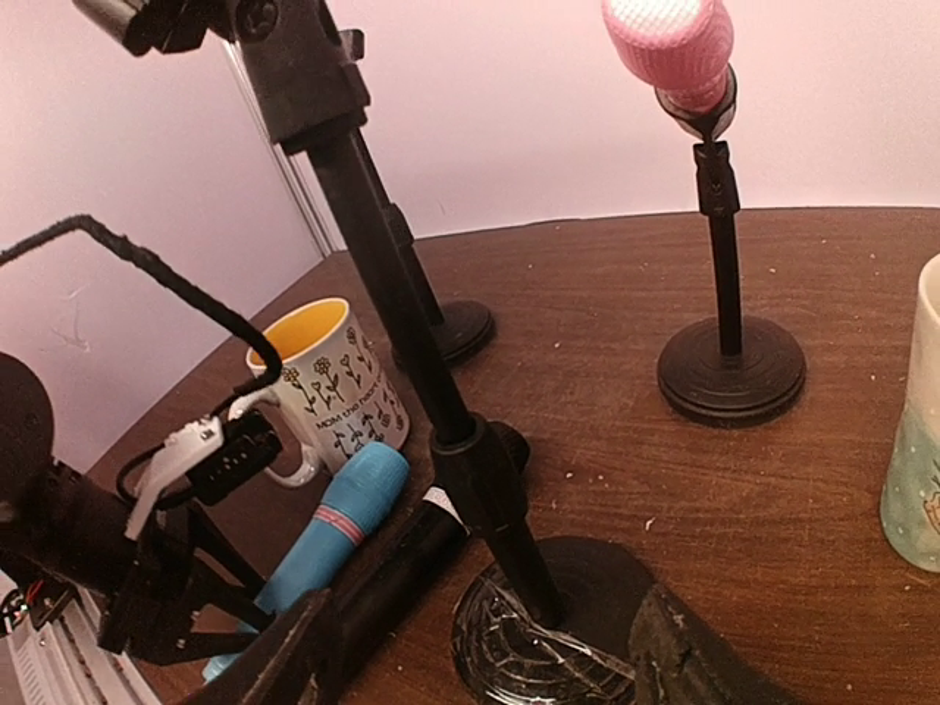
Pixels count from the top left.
Query: Scanning the photo from the right edge inward, does the pink microphone @ x=673, y=44 show up earlier than the cream mug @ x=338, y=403?
Result: yes
Query: In the camera view, is neither 'the gripper is right of the cream mug' nor 'the cream mug is left of the gripper' false?
Result: yes
Query: In a depth map coloured red for near and blue for far, would the cream mug be bluer than the pink microphone @ x=673, y=44?
Result: yes
Query: If x runs from the photo's left edge rightward, is the light blue microphone @ x=363, y=491's x minus the pink microphone @ x=673, y=44's x positive?
Result: no
Query: Moving straight from the camera at a steady speed, which of the pink microphone @ x=673, y=44 or the cream mug would be reached later?
Result: the cream mug
